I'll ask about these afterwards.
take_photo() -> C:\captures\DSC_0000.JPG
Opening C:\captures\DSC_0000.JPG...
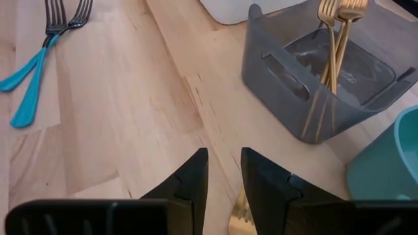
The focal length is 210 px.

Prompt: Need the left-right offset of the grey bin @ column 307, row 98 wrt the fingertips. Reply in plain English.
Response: Maybe 79 mm right.

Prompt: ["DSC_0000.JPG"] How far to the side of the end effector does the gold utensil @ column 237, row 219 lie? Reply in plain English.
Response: 15 mm right, more or less.

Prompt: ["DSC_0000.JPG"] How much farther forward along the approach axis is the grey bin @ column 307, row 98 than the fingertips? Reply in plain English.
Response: Approx. 89 mm.

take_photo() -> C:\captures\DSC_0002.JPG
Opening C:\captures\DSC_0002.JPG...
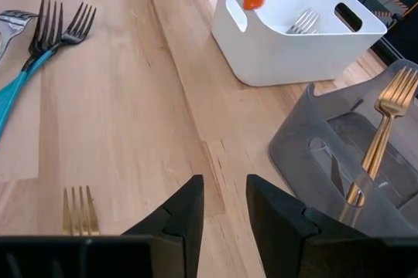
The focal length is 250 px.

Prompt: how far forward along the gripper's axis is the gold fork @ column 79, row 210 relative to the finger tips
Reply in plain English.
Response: The gold fork @ column 79, row 210 is 59 mm ahead.

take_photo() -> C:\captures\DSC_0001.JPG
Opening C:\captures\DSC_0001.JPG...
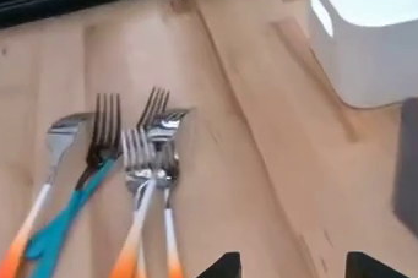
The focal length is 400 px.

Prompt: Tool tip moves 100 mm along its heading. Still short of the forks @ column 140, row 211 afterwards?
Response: Yep.

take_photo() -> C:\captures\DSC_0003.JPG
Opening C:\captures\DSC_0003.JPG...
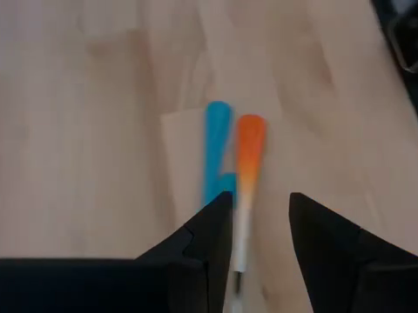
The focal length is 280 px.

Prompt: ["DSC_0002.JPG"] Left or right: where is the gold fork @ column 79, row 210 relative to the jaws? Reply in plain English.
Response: From what I can see, left.

